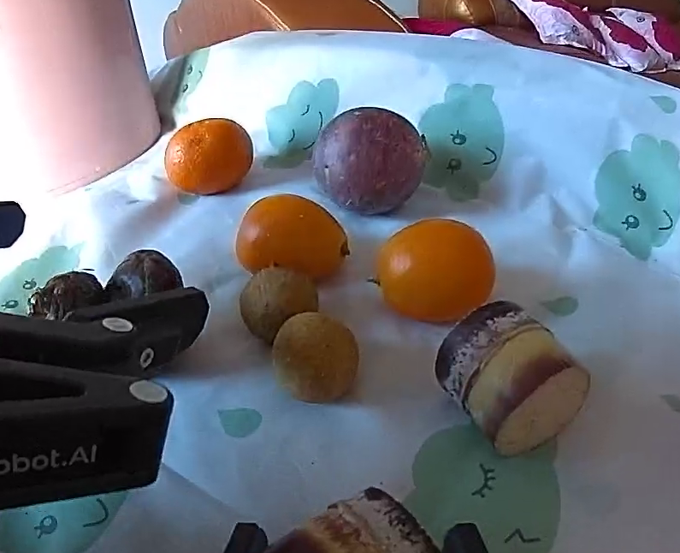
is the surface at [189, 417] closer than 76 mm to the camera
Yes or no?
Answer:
no
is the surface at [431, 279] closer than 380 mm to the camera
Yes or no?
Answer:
yes
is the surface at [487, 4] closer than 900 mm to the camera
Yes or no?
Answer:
no
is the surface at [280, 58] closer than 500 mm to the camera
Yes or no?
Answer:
yes
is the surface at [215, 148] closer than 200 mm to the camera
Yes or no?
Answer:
no
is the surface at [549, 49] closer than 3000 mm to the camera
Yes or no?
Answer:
yes
